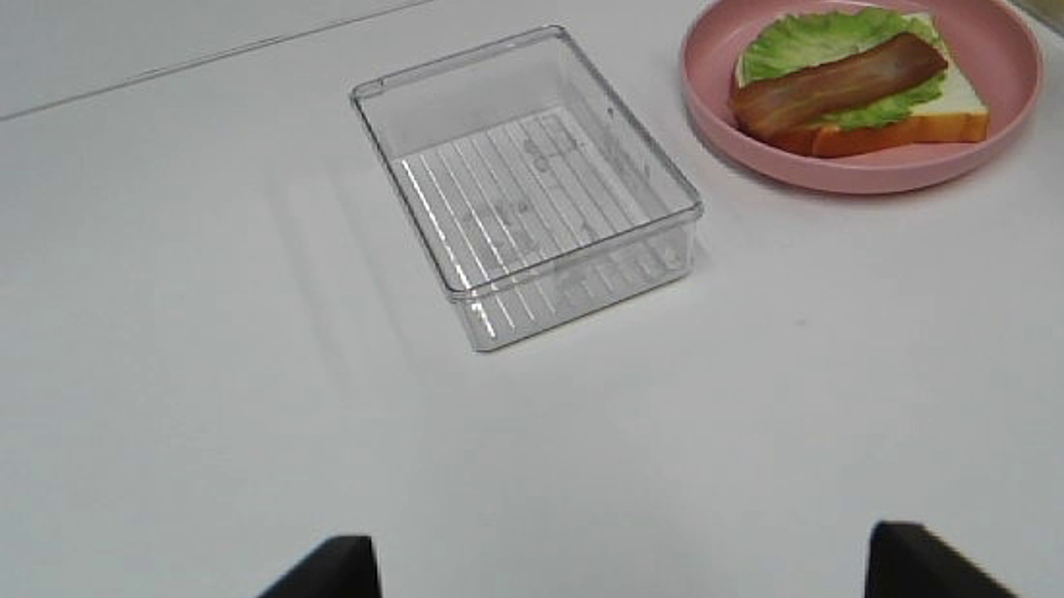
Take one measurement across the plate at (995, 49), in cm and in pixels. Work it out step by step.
Actual size ~ 20.5 cm
Opposite edges: (681, 78), (1041, 78)
Size in the image = 1041 - 681 = 360 px
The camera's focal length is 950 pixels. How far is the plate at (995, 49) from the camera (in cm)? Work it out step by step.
Depth = focal length * actual size / size in the image = 950 * 20.5 / 360 = 54.1 cm
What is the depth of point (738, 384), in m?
0.454
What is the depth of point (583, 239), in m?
0.526
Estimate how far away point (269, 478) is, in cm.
43.5
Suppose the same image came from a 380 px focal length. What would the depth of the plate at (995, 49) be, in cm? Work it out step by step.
Depth = focal length * actual size / size in the image = 380 * 20.5 / 360 = 21.6 cm
